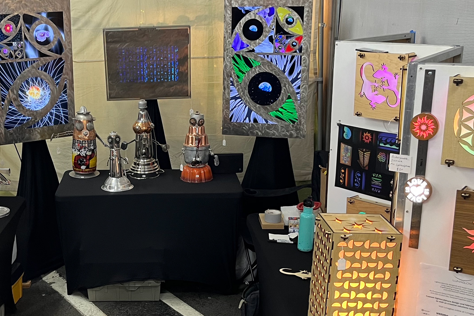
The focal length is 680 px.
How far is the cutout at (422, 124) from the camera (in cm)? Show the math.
Endpoints: (409, 126), (439, 126)
True size ≈ 9.6 cm
Apparent size = 439 − 409 = 30 px
Distance = focal length × true size ÷ apparent size = 680 × 9.6 ÷ 30 = 217.6 cm
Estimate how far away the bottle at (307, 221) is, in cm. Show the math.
Endpoints: (308, 197), (304, 251)
True size ≈ 26.7 cm
Apparent size = √((308 − 304)² + (251 − 197)²) = 54 px
Distance = focal length × true size ÷ apparent size = 680 × 26.7 ÷ 54 = 336.2 cm
